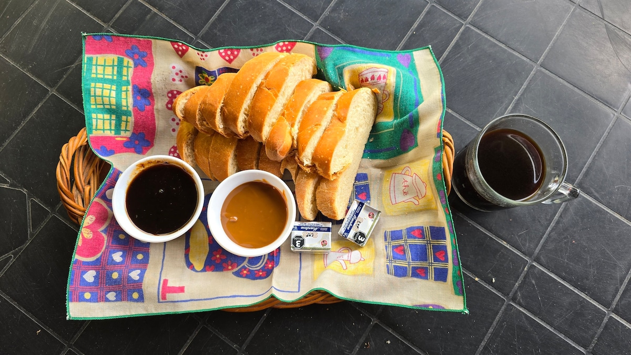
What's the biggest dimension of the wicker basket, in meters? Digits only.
0.379
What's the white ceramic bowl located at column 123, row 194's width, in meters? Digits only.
0.087
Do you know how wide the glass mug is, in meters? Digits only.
0.088
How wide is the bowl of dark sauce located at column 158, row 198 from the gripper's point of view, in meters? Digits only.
0.089
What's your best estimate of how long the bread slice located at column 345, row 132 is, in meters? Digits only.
0.091
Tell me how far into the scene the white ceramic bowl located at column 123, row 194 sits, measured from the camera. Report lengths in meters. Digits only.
0.449
